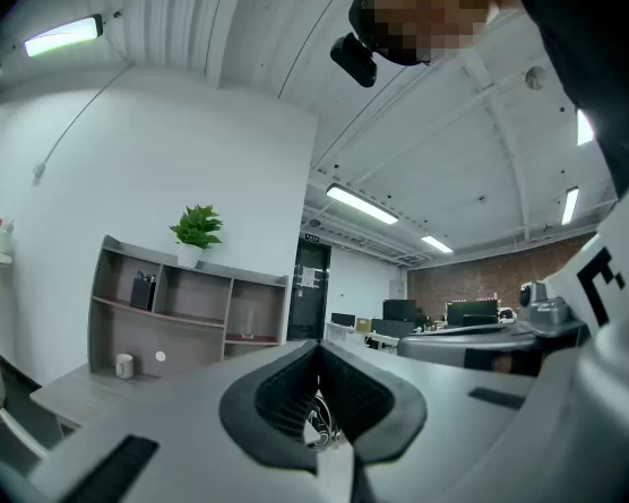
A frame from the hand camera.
Q1. Length of the straight line joining the spot at pixel x=369, y=272 and the spot at pixel x=444, y=135, in m? Just the number.
A1. 3.88

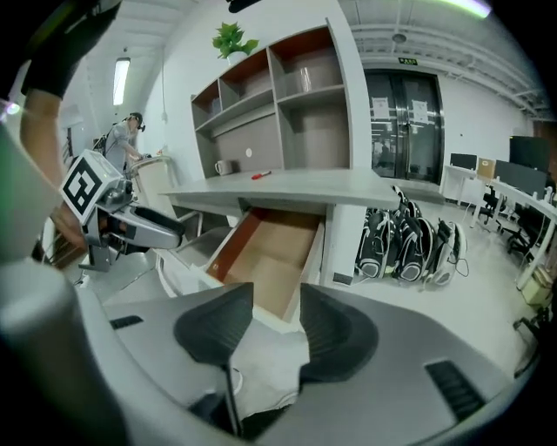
Q2. Length of the straight line joining the spot at pixel x=183, y=130 and the spot at pixel x=303, y=143, in m? Just the number.
A2. 1.24

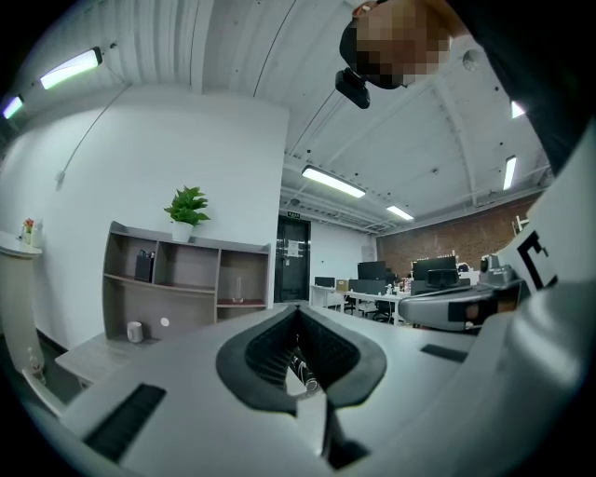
Q3. Length of the straight line joining the spot at pixel x=309, y=141 and the spot at pixel x=352, y=213, in m? Just the number.
A3. 2.50

